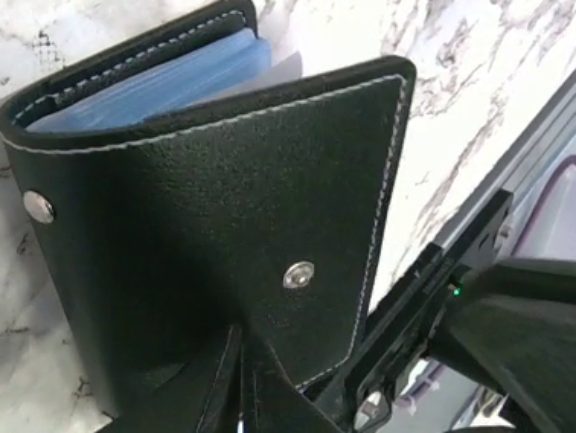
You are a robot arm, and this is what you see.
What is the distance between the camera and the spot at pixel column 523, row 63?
355 mm

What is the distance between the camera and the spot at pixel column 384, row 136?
133 mm

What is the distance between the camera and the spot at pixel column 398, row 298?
355 mm

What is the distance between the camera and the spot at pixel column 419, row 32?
234 mm

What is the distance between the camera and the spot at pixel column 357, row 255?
153 mm

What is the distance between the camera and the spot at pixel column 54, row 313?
138 mm

